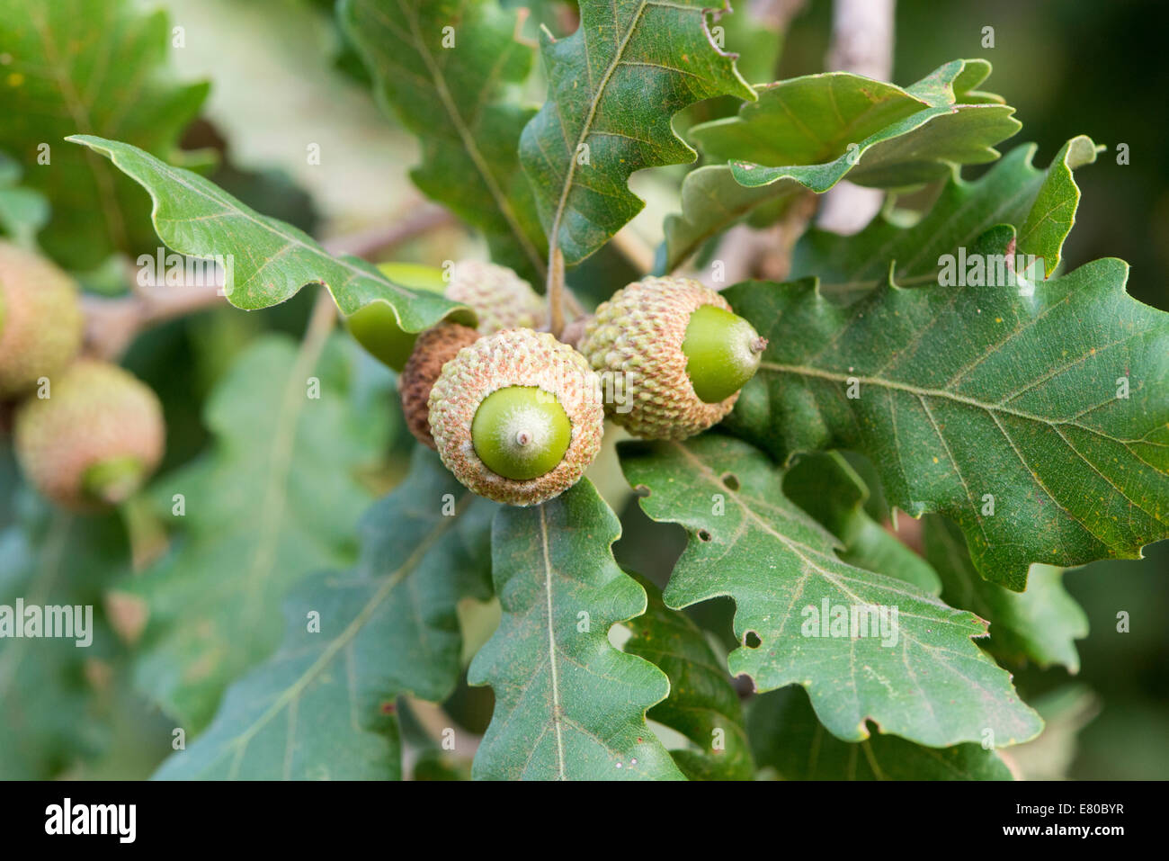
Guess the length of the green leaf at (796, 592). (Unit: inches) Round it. 2 in
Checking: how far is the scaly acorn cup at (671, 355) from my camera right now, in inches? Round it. 6 in
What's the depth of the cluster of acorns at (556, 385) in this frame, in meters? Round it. 0.14 m
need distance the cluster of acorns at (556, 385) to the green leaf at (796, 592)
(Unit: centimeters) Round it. 3 cm
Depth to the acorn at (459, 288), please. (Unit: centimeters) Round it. 17 cm
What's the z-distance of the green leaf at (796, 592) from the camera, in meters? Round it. 0.14 m
